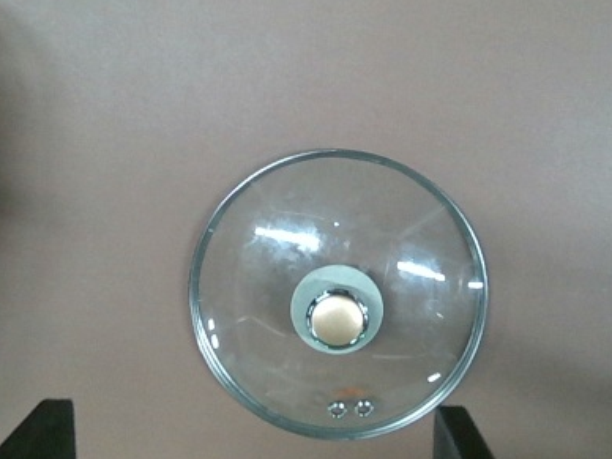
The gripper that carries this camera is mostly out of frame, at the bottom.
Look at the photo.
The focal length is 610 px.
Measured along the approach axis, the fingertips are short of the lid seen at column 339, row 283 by 29.2 centimetres.
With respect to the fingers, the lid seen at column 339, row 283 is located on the right.
